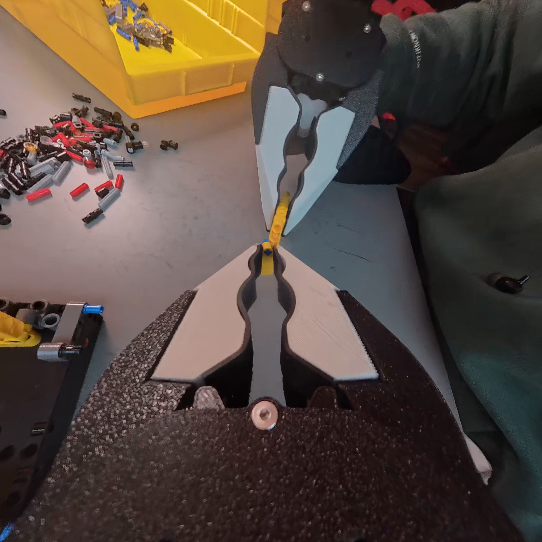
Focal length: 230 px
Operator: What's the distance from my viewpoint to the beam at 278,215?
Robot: 17.0 centimeters
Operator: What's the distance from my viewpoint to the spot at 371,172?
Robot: 31.8 centimeters
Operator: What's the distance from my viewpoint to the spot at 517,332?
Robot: 15.8 centimeters
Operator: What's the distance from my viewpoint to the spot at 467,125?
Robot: 28.3 centimeters
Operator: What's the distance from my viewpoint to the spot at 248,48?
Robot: 31.2 centimeters
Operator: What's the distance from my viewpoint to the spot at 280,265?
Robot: 12.3 centimeters
